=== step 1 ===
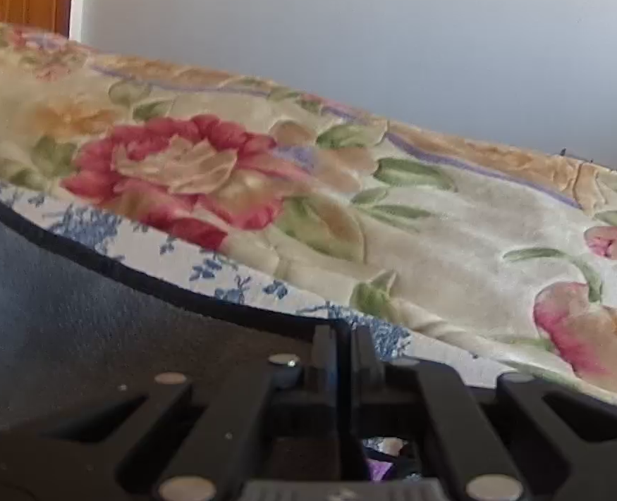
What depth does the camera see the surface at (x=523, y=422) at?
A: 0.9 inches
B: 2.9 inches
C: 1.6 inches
B
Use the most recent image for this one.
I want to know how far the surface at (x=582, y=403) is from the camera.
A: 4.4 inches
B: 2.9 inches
B
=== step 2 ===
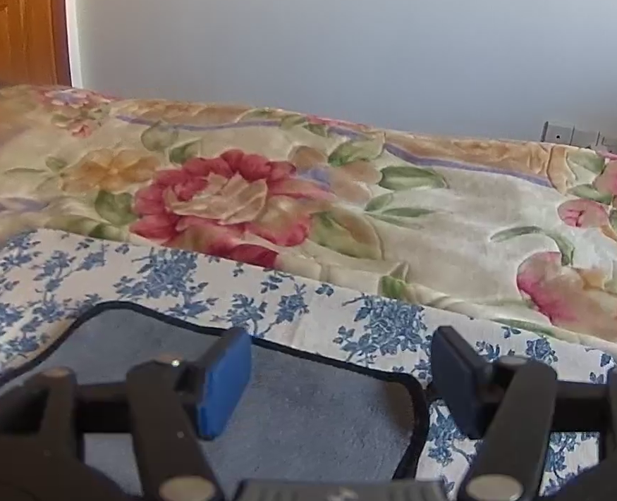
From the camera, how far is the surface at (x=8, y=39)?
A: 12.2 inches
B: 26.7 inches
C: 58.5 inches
C
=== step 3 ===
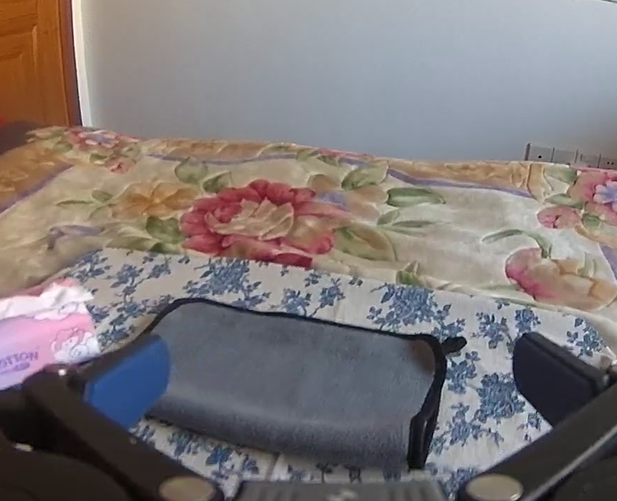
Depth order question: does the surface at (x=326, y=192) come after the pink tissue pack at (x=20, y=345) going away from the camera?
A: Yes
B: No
A
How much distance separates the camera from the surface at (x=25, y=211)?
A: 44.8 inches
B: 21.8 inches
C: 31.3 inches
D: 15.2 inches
C
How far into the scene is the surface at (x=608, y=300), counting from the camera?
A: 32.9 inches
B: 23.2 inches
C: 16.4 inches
B
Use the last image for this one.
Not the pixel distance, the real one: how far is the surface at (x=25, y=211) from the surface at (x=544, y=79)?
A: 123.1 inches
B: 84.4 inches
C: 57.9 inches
C
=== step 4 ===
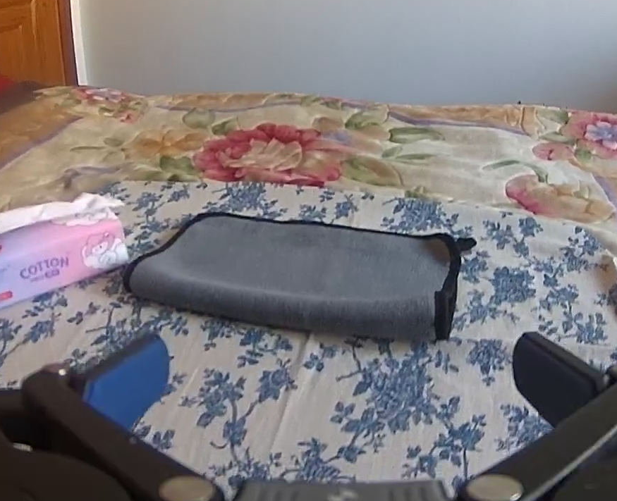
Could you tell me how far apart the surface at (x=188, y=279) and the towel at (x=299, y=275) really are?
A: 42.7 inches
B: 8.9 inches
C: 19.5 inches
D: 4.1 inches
D
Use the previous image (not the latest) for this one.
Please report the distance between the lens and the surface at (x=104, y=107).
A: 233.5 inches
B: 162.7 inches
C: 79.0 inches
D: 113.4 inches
C
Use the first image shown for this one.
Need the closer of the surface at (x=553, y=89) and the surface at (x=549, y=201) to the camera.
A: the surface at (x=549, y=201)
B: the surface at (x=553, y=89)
A
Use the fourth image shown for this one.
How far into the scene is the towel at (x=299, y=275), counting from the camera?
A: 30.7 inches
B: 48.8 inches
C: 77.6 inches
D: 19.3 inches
D
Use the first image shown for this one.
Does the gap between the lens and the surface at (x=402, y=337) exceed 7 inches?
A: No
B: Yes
B
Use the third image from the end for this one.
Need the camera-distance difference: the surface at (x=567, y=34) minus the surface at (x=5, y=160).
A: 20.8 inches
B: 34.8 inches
A
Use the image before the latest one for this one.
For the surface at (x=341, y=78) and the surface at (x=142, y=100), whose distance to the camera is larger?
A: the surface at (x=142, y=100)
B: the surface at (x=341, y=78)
A
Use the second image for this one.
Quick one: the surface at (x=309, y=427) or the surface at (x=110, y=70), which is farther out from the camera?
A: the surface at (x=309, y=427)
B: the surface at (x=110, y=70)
B
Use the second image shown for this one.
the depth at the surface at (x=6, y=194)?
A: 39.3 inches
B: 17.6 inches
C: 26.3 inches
C
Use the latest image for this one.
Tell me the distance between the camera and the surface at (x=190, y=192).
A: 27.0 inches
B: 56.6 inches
A
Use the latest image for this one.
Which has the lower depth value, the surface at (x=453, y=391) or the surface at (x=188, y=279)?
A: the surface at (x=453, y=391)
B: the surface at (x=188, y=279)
A
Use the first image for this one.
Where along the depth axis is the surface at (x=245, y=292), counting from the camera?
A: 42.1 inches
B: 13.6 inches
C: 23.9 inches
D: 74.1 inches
B
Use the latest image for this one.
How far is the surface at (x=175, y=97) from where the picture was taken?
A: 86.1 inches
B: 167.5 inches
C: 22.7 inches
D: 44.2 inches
D
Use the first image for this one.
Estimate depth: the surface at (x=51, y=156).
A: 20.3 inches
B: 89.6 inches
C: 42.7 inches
A
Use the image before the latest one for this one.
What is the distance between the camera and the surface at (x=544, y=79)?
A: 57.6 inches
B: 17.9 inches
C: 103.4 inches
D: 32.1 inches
A
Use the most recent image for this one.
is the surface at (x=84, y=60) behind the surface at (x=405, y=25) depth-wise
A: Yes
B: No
A
